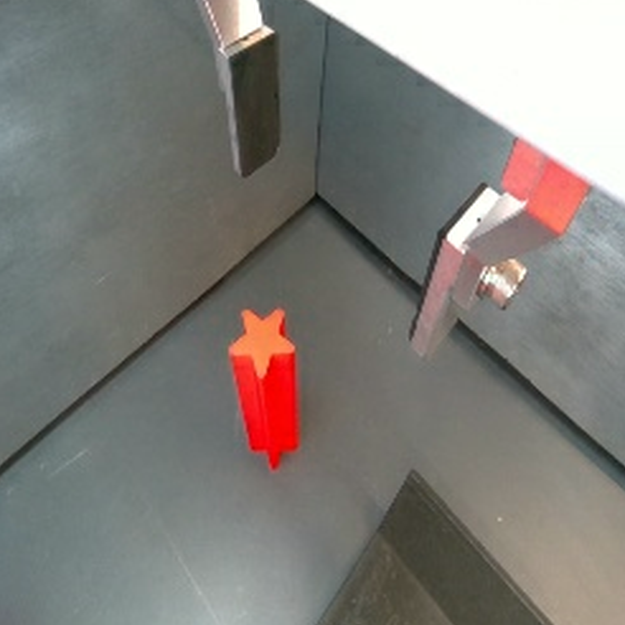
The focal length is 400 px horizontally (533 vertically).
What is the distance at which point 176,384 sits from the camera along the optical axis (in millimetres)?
316

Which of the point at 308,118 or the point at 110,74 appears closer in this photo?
the point at 110,74

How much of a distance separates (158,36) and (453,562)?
36.0 cm

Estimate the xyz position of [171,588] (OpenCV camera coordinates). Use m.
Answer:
(-0.089, 0.131, 0.249)

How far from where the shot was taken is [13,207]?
0.274 m

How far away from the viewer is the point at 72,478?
0.917 ft

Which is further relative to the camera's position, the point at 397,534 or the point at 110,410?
the point at 110,410

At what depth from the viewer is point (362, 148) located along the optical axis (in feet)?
1.252

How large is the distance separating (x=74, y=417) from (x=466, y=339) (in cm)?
31.8

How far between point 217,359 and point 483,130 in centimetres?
26.0

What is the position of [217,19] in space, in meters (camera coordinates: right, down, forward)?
(-0.027, -0.063, 0.113)

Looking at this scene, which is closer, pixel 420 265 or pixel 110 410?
pixel 110 410

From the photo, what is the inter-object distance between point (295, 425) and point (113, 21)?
269mm

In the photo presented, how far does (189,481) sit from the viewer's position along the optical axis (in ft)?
0.920

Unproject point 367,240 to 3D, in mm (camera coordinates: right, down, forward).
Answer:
(54, -53, 392)

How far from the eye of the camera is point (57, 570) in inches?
9.94

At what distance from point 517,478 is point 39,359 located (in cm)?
35.2

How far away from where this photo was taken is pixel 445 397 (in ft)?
1.030

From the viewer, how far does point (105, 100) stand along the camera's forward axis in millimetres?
302

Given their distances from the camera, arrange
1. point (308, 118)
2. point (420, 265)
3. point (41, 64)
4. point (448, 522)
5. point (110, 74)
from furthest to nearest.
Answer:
point (308, 118) → point (420, 265) → point (110, 74) → point (41, 64) → point (448, 522)

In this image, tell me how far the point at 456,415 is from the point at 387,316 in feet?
0.276

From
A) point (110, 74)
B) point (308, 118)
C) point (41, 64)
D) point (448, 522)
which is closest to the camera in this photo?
point (448, 522)

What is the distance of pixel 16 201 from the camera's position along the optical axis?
0.274 meters
